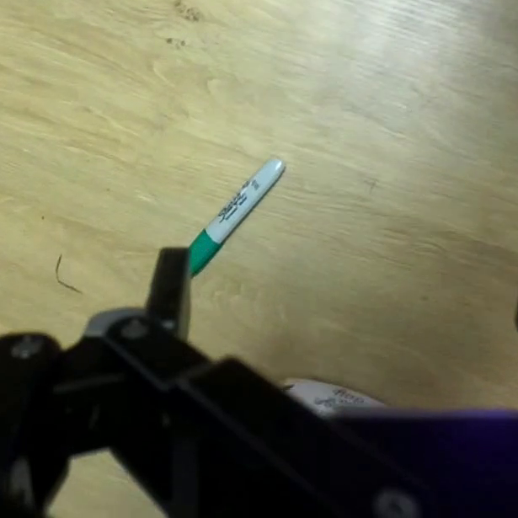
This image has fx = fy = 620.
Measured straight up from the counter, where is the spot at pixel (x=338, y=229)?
0.0 inches
